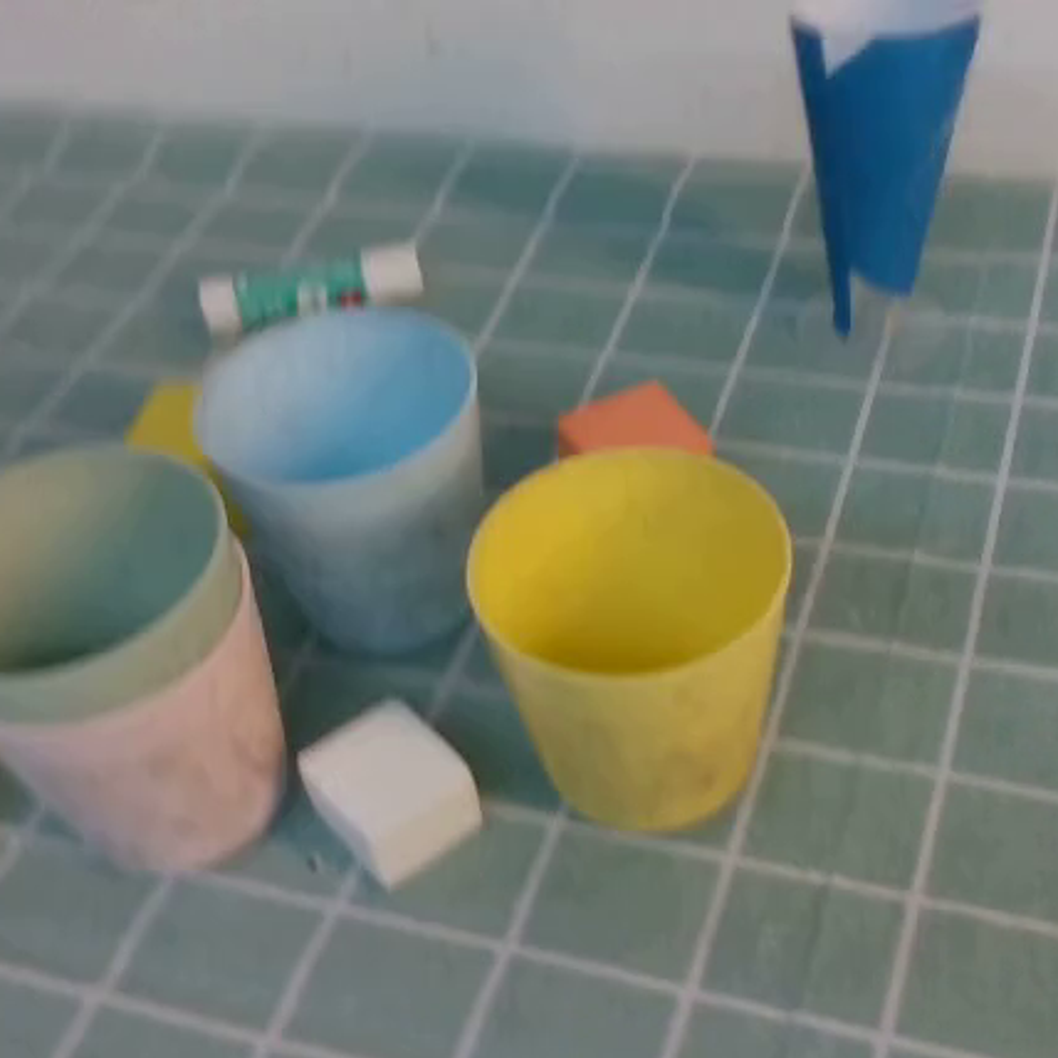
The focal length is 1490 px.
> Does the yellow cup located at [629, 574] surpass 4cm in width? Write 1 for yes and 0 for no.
1
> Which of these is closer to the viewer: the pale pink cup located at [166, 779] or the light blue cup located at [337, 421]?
Looks like the pale pink cup.
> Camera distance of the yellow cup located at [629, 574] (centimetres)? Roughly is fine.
It's about 42cm away.
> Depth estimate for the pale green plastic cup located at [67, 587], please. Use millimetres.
That's 401mm.
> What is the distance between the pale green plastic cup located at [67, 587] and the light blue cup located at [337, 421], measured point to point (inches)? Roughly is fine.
~4in
